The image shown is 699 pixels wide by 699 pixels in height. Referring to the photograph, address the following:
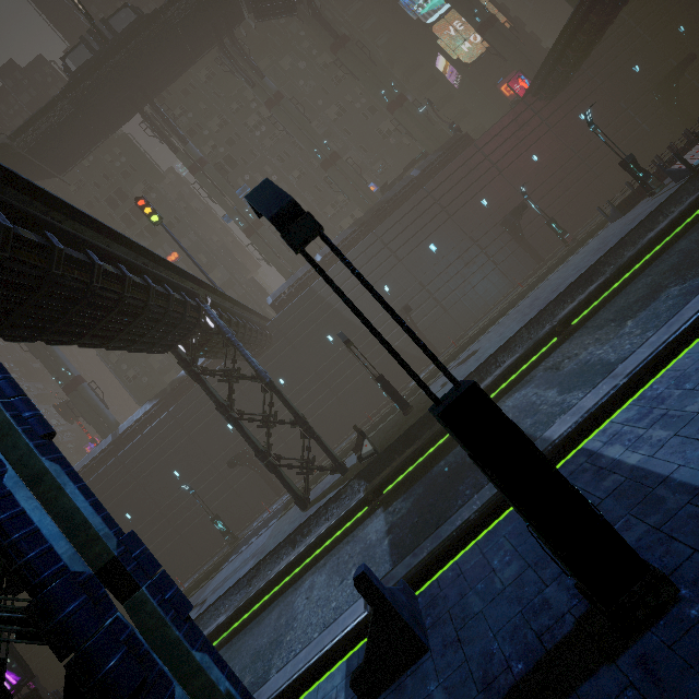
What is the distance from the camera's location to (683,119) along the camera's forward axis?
3053 cm

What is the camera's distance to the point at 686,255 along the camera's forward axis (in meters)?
11.9

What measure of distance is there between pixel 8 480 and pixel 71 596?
147 cm

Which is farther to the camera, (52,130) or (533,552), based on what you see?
(52,130)

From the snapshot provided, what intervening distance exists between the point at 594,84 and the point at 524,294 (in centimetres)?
2430

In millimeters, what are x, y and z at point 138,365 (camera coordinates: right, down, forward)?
(-24868, 1863, 41125)

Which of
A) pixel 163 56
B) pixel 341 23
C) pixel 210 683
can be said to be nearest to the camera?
pixel 210 683

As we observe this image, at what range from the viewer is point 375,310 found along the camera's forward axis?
3086cm

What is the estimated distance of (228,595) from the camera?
50.2ft

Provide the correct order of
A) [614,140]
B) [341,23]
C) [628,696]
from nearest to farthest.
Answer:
[628,696] → [614,140] → [341,23]

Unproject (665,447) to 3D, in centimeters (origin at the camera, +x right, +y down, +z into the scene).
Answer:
(400, 124, 442)

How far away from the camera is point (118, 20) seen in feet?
149

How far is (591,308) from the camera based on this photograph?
13805mm

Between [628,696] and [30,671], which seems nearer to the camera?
[628,696]

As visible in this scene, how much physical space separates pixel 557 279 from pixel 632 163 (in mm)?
7204

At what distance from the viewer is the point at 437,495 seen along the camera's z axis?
35.0 feet

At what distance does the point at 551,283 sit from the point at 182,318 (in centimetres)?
1891

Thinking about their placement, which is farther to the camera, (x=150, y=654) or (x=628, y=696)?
(x=150, y=654)

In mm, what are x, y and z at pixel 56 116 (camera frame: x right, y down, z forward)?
(-26273, -20891, 31312)

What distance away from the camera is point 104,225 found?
36.3 ft

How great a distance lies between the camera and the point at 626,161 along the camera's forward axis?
18.3 meters

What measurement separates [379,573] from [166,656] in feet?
21.0

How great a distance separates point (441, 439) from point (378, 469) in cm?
328
